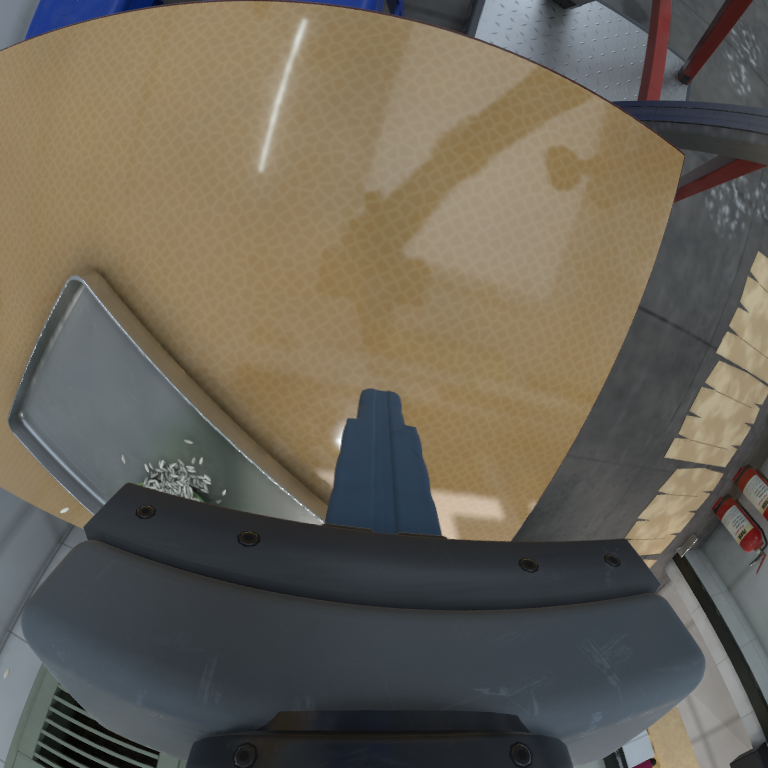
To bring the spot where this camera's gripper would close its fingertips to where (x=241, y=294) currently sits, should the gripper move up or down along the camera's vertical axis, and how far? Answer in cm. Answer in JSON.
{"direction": "up", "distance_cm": 7.5}

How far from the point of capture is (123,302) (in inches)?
9.08

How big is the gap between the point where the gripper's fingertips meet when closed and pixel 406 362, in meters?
0.06

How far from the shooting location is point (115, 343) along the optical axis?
0.24 metres

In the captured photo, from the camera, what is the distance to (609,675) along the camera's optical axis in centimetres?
4.0

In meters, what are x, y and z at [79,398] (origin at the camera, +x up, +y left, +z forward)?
(-0.013, 0.279, 0.263)

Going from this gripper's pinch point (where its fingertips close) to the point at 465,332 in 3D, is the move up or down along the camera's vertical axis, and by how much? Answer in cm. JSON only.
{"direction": "up", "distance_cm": 5.0}

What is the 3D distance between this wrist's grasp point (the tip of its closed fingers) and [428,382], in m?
0.07

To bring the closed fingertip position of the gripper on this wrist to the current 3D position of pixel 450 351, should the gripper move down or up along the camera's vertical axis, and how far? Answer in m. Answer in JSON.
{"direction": "up", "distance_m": 0.037}

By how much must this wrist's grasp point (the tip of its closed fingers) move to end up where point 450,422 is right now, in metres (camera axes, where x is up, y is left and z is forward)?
(-0.015, -0.055, 0.078)

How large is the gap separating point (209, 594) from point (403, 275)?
8.47 inches

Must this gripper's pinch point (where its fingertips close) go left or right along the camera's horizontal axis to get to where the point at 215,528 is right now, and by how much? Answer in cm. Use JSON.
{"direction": "left", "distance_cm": 3.1}

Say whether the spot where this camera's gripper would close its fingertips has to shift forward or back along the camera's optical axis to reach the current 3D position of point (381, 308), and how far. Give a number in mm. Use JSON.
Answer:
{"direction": "forward", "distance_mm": 35}

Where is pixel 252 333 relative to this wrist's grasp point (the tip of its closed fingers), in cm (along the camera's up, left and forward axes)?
(5.0, 8.8, 4.0)

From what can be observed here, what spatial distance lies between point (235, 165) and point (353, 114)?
0.263ft

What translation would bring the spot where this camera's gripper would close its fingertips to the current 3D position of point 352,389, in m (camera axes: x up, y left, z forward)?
(0.011, 0.019, 0.062)

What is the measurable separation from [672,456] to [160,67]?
6.183 ft

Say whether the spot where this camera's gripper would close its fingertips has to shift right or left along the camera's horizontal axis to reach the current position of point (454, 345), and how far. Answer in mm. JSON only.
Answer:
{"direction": "right", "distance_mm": 53}

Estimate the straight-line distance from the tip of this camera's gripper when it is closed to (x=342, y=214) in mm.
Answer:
122

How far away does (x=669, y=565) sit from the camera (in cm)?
171.3
